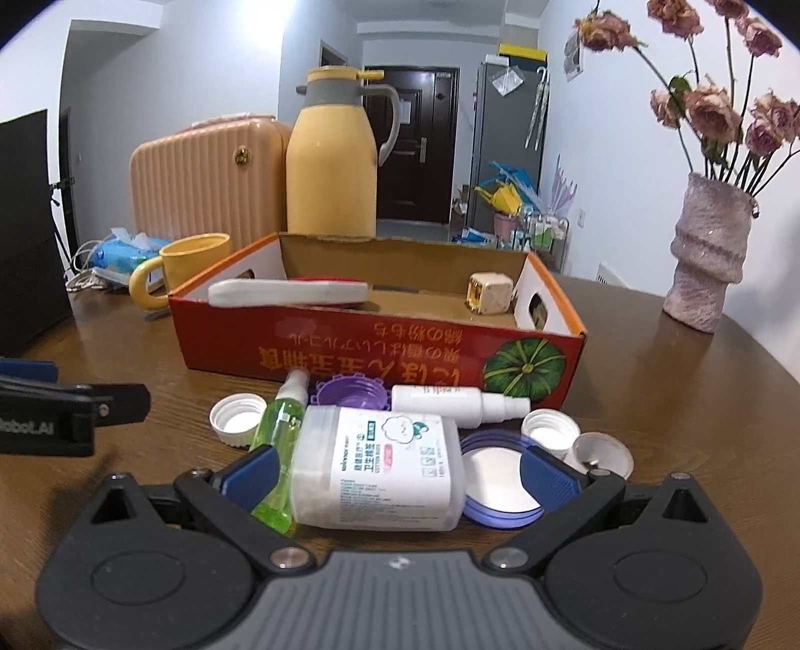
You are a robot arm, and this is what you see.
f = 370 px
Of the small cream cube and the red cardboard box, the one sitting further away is the small cream cube.
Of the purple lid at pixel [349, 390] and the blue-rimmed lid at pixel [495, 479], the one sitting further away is the purple lid.
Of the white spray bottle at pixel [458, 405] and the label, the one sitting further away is the white spray bottle.
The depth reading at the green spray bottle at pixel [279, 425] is 195 millimetres.
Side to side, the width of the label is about 55 millimetres.
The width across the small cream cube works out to 53 millimetres.
